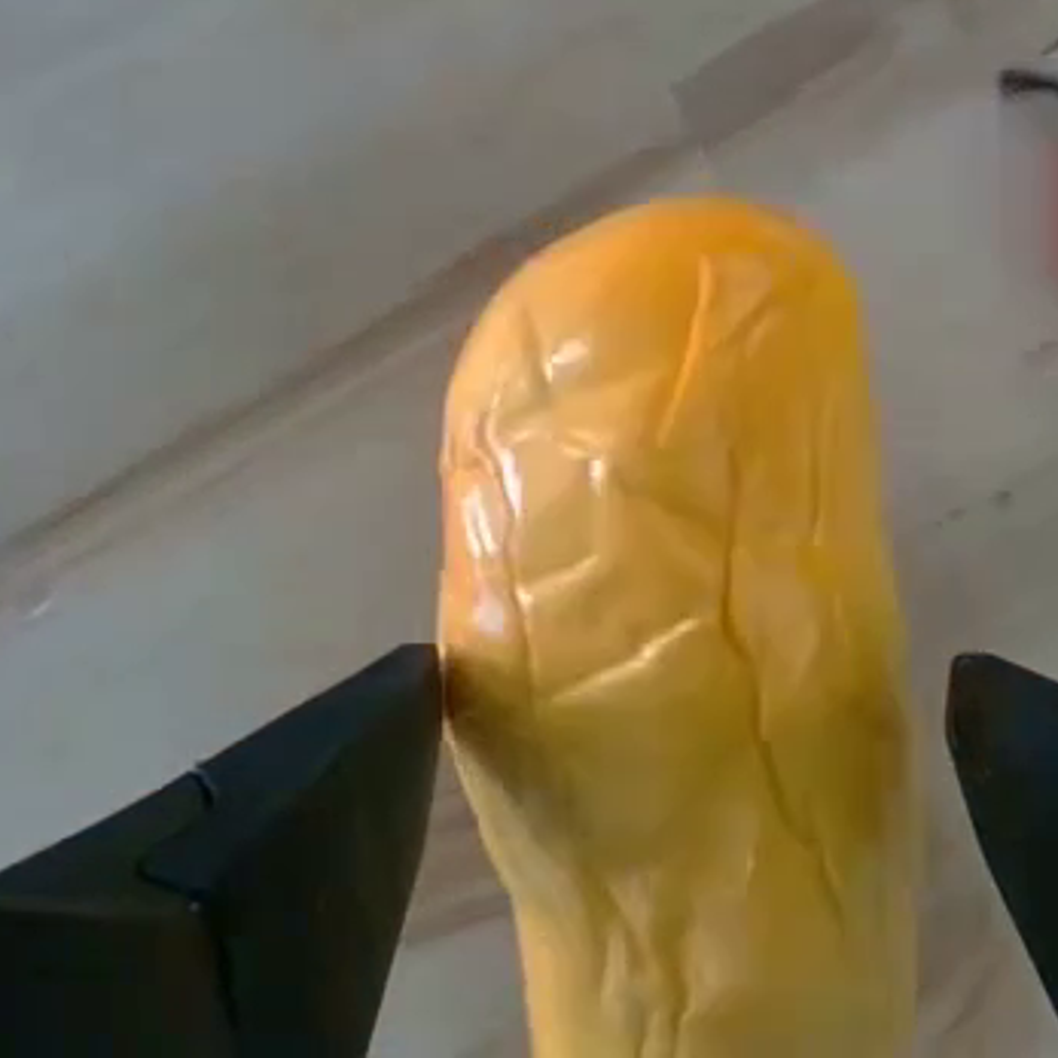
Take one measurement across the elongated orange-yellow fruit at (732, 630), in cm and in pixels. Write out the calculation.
Real size ≈ 5.0 cm
Opposite edges: (439, 653), (901, 617)
Size in pixels = √((901 - 439)² + (653 - 617)²) = 463 px
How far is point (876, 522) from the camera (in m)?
0.107
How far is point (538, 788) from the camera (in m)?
0.102
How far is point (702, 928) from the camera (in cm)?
10.0
